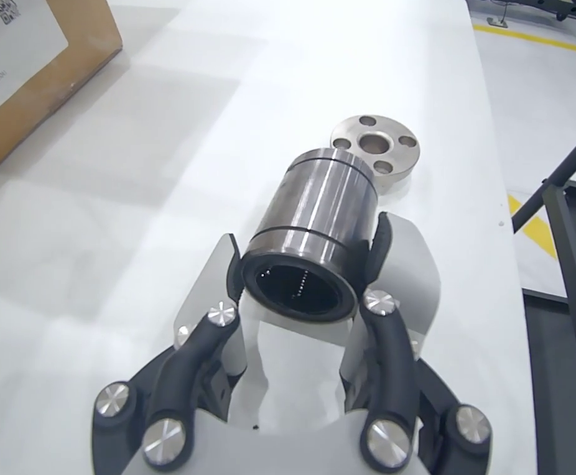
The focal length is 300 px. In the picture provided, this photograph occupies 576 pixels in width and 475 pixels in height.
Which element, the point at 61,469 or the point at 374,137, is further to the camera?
the point at 374,137

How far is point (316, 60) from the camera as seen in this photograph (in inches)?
11.11

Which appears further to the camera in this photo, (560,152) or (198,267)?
(560,152)

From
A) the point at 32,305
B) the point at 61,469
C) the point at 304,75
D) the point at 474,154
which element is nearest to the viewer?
the point at 61,469

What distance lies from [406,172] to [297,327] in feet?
0.360

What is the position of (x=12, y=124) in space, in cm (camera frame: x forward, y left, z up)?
(21.0, 20.6, 8.4)

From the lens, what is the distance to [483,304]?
6.18 inches

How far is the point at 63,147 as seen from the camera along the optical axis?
219 mm

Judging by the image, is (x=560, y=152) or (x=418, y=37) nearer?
(x=418, y=37)

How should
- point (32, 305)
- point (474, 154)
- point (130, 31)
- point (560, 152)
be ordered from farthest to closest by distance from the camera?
1. point (560, 152)
2. point (130, 31)
3. point (474, 154)
4. point (32, 305)

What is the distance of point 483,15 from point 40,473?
2.713 m

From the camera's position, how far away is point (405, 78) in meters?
0.267

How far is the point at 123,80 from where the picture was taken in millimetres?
266

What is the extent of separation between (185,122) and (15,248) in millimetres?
143

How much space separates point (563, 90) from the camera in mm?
1399

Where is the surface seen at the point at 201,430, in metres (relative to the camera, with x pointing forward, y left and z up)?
(0.061, 0.019, -0.041)

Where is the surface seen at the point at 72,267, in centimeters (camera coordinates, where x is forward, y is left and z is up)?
(16.8, 12.6, -1.8)

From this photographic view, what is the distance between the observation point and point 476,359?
0.143m

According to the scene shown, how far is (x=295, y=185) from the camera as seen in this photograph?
0.398 feet

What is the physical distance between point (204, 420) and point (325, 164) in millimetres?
101

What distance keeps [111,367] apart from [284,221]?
0.113 m

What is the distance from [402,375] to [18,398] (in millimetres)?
173

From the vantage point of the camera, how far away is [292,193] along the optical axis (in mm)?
119
